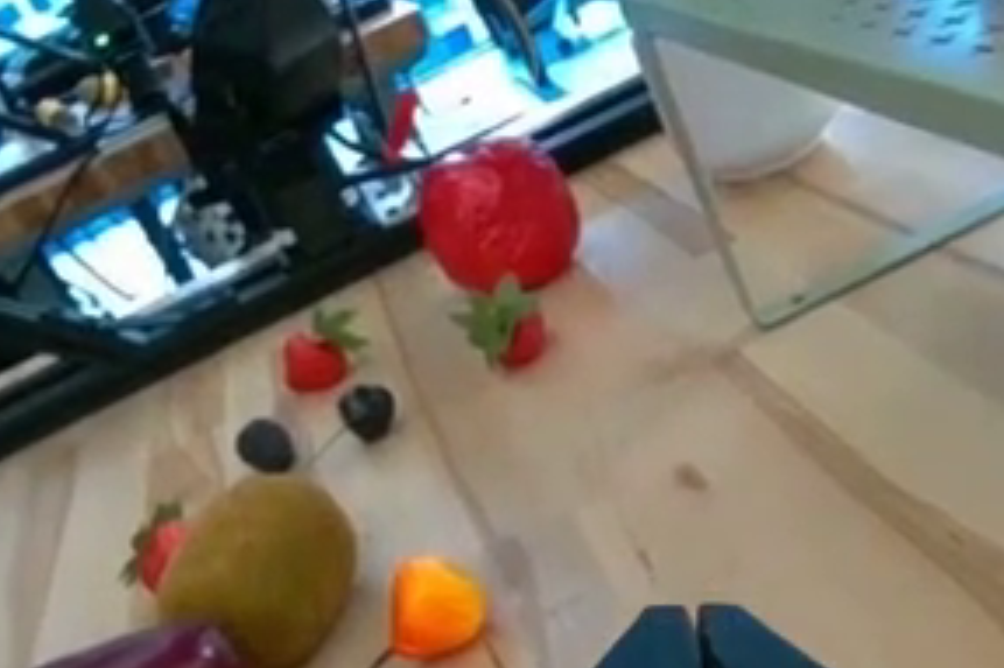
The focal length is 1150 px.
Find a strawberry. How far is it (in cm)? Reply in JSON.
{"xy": [498, 320], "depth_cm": 49.8}
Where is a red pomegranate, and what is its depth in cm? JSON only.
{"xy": [498, 215], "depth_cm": 55.0}
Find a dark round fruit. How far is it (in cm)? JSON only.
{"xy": [267, 442], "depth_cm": 51.3}
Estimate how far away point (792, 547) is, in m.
0.34
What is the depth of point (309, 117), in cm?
65.6
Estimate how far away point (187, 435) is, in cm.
59.5
